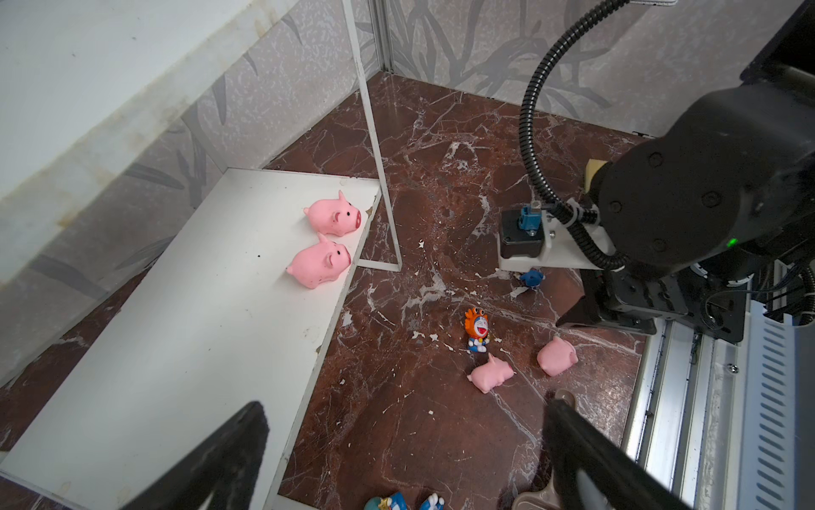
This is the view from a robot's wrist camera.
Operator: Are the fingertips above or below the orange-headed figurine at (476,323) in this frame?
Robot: below
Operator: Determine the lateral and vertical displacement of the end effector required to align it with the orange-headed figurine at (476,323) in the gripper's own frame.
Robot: right: 9.1 centimeters, down: 14.2 centimeters
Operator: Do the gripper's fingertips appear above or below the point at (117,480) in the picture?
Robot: above
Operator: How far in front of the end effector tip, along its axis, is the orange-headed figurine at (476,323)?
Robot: 21.7 centimeters
